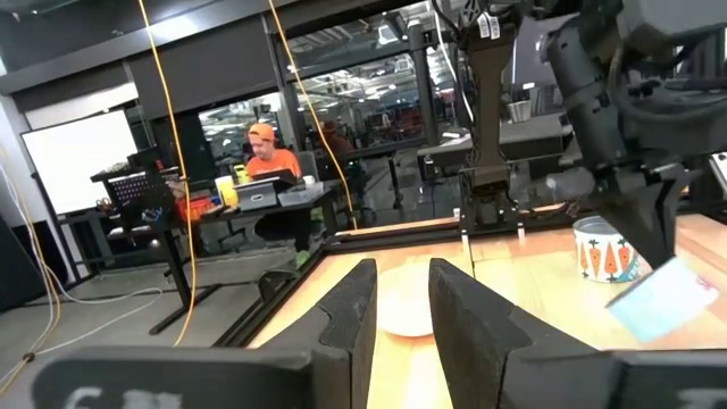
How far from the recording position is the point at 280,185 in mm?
2218

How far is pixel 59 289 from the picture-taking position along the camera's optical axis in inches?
148.31

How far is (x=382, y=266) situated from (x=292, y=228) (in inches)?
80.69

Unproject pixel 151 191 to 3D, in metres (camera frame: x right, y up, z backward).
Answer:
(-1.263, 0.100, -2.143)

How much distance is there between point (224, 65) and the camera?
3.375 m

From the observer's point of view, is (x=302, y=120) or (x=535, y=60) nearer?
(x=535, y=60)

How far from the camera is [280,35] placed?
3282mm

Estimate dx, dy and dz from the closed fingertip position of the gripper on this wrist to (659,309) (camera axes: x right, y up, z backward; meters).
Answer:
(0.196, -0.052, -0.146)

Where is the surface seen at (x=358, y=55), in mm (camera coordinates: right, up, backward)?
(-83, 1490, -3564)

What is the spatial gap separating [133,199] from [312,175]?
1127 millimetres

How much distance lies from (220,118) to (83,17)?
1.614 metres

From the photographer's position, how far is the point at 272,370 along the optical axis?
35mm

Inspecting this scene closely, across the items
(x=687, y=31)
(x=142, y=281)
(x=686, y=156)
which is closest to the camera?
(x=687, y=31)

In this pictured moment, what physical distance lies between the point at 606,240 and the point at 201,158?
3817mm

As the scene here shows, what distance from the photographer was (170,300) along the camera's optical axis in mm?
3248

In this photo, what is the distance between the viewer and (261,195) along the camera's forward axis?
2.183 m

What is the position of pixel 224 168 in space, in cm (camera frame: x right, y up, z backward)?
(-141.8, 39.5, -364.9)

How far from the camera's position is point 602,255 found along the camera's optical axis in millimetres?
396

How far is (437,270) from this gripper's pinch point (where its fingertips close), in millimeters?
16

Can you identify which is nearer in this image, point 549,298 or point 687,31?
point 687,31

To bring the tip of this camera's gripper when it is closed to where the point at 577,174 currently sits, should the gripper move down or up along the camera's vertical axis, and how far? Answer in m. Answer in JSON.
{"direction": "up", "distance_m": 0.044}

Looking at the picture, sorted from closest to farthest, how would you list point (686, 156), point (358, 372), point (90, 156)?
point (358, 372) < point (686, 156) < point (90, 156)

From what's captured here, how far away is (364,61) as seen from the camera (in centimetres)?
357.3

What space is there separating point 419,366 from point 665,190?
0.928 feet

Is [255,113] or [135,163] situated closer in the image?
[135,163]

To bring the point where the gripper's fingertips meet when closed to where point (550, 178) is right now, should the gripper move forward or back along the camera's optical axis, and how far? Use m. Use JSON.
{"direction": "forward", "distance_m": 0.155}

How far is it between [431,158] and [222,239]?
10.859ft
